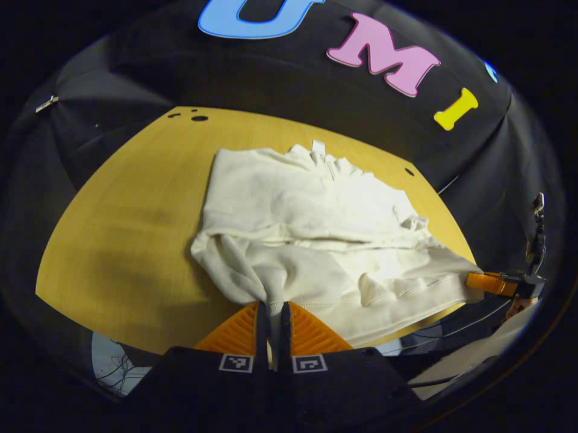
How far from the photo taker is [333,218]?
0.30 meters

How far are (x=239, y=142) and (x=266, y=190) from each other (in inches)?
8.57

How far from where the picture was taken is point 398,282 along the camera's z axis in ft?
0.71

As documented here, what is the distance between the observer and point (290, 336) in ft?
0.28

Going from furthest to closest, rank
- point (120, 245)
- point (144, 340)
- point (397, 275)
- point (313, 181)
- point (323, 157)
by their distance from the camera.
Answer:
point (323, 157), point (313, 181), point (397, 275), point (120, 245), point (144, 340)

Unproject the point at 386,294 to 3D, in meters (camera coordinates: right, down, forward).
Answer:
(0.117, 0.103, 0.190)

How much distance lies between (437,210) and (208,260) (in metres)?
0.75

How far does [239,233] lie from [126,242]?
6.53 inches

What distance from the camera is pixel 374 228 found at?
31.5 centimetres

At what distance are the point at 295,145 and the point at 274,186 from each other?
220mm

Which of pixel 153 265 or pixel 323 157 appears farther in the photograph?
pixel 323 157

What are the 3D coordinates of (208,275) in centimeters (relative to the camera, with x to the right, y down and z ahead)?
(-9.3, 7.8, 20.0)

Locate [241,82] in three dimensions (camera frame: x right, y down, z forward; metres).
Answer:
(-0.142, -0.492, 0.464)

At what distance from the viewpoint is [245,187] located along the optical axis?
11.82 inches

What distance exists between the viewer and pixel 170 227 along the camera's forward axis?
0.23 metres

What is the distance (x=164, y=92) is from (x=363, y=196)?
0.75 m

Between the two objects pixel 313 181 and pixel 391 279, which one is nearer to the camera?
pixel 391 279

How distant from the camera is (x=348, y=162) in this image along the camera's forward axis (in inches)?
19.04

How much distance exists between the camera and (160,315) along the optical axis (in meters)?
0.15

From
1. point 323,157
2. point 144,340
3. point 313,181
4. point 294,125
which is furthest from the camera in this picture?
point 294,125

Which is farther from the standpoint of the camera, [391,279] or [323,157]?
[323,157]

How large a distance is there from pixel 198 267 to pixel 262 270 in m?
0.09

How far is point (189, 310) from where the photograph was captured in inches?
6.47
